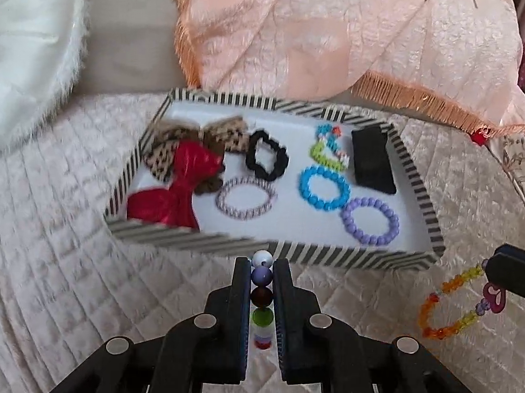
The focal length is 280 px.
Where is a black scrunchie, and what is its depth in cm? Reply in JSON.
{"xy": [282, 157], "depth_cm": 33.3}
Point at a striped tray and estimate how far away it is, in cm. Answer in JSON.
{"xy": [312, 251], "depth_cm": 23.3}
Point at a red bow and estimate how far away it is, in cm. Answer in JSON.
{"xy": [195, 164], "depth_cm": 26.8}
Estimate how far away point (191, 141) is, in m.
0.30
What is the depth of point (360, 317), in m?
0.23
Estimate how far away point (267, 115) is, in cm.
38.8
